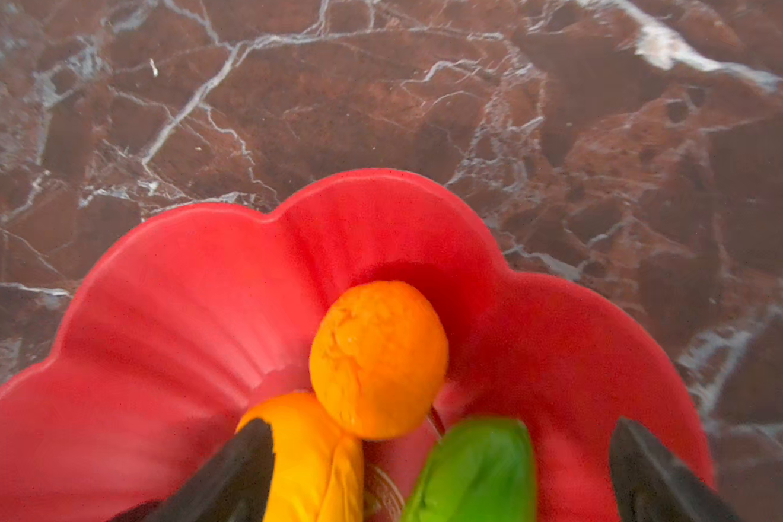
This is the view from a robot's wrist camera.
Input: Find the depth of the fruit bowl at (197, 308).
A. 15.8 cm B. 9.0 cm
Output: A. 15.8 cm
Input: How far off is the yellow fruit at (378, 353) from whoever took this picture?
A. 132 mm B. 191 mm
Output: A. 132 mm
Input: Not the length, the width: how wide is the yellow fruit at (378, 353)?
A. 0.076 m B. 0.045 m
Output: B. 0.045 m
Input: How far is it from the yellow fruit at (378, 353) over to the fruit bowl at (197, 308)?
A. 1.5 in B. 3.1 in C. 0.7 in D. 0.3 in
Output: B. 3.1 in
